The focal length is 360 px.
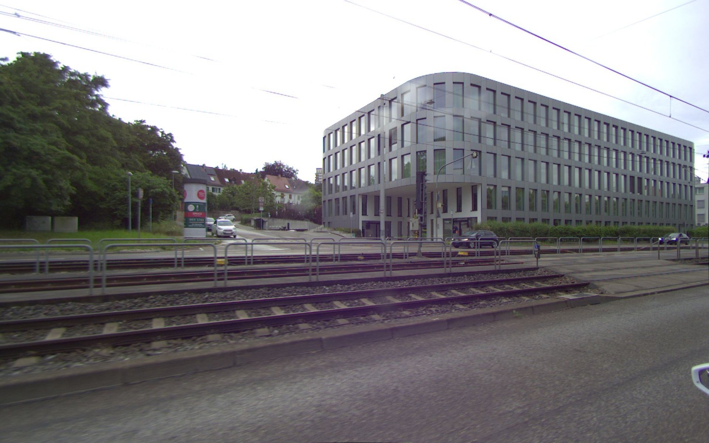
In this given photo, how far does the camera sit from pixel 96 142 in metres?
29.3

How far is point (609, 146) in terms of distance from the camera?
54593 millimetres

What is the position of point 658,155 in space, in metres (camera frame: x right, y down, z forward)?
(52.49, -11.56, 63.38)

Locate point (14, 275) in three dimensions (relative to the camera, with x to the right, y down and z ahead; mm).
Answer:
(-7879, 1129, 8359)

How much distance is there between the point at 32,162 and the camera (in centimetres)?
1916

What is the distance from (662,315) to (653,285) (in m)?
3.72

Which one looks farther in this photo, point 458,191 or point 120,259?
point 458,191

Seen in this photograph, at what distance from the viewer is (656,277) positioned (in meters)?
10.2

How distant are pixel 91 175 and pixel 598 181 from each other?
2441 inches

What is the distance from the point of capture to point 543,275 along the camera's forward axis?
1121cm

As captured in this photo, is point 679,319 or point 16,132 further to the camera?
point 16,132

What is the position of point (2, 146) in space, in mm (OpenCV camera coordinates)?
(-17753, -3739, 18215)

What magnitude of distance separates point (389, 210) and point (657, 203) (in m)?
48.4

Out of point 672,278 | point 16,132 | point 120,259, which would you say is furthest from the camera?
point 16,132

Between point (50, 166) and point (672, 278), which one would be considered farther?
point (50, 166)

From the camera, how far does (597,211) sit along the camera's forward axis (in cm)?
5324

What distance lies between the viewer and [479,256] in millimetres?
16569

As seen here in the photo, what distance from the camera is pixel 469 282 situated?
9531mm

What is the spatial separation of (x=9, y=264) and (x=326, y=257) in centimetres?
987

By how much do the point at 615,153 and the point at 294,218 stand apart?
2100 inches

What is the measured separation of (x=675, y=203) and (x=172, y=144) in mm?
87188

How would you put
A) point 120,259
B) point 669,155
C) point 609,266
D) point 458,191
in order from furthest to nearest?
point 669,155, point 458,191, point 609,266, point 120,259

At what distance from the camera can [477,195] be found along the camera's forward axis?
134 ft
